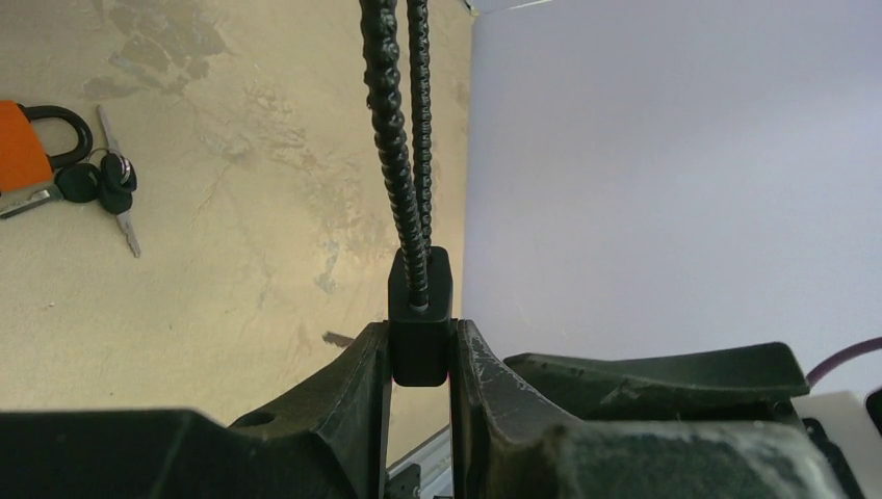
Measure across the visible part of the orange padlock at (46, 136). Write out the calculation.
True size ≈ 4.1 cm
Edge pixels: (46, 106), (46, 181)
Size in the image = 181 - 106 = 75 px
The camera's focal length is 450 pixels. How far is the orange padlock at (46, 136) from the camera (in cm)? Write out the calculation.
Depth = focal length * true size / size in the image = 450 * 4.1 / 75 = 24.6 cm
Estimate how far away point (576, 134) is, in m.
0.745
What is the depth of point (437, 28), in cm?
67.0
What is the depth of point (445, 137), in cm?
70.7
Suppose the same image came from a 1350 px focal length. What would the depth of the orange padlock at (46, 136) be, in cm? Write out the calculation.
Depth = focal length * true size / size in the image = 1350 * 4.1 / 75 = 73.8 cm
